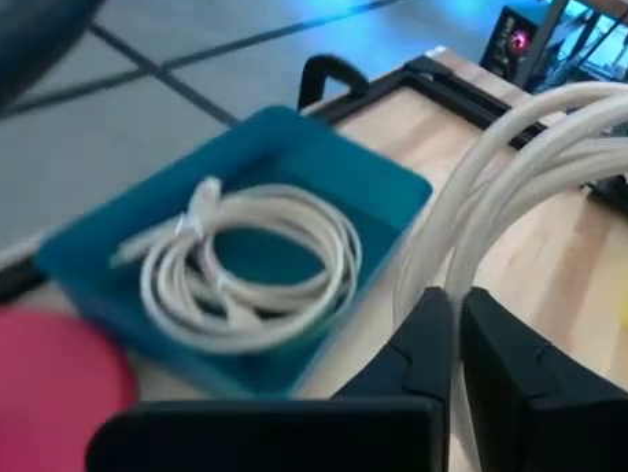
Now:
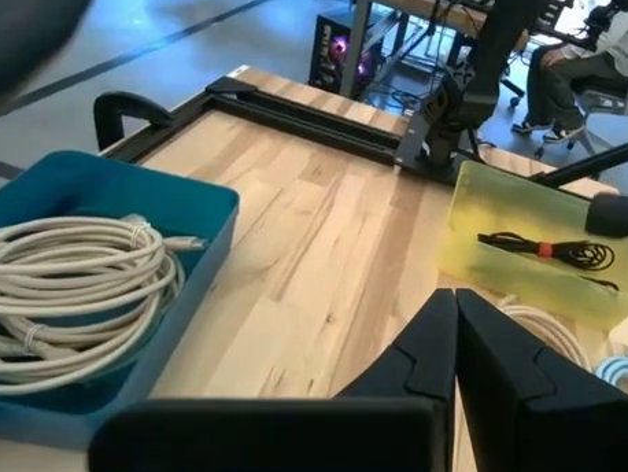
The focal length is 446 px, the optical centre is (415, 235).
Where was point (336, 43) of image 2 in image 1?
[516, 36]
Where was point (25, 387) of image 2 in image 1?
[212, 345]
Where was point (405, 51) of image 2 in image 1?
[583, 56]
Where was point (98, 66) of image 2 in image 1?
[293, 26]
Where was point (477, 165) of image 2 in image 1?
out of view
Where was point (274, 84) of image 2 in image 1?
[468, 70]
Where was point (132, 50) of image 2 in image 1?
[324, 15]
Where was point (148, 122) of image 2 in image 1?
[349, 90]
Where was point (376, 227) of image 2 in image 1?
[556, 252]
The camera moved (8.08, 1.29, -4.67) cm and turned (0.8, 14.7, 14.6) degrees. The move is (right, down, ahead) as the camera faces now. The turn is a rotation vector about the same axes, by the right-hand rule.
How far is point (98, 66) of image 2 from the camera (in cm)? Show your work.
Same point in image 1: (293, 26)
Lens distortion: small
Corrected for the turn = (293, 26) rotated by (-0.8, -14.7, -14.6) degrees = (103, 65)
Parallax in x = 103 − 98 = 5 px, too small to triangulate
Depth ≈ 244.0 cm
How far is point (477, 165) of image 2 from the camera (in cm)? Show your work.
Same point in image 1: out of view, so can't triangulate
Depth ≈ 66.3 cm
